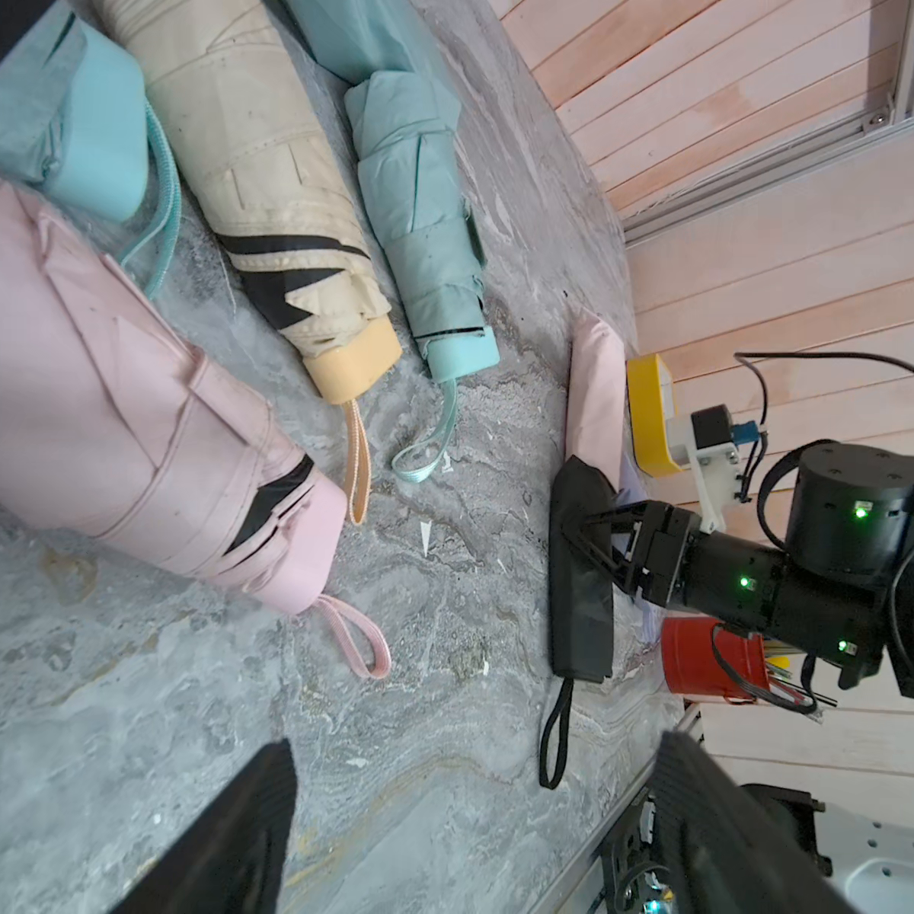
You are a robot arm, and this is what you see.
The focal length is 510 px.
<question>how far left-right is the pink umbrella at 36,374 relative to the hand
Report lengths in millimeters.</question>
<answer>left: 101 mm</answer>
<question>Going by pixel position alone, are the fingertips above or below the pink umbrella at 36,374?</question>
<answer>below</answer>
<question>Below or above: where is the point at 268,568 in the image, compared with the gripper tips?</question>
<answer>above</answer>
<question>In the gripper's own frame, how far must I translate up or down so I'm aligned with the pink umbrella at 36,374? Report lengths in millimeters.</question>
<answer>up: 53 mm</answer>
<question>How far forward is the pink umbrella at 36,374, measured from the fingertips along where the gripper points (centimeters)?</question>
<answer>approx. 5.2 cm</answer>
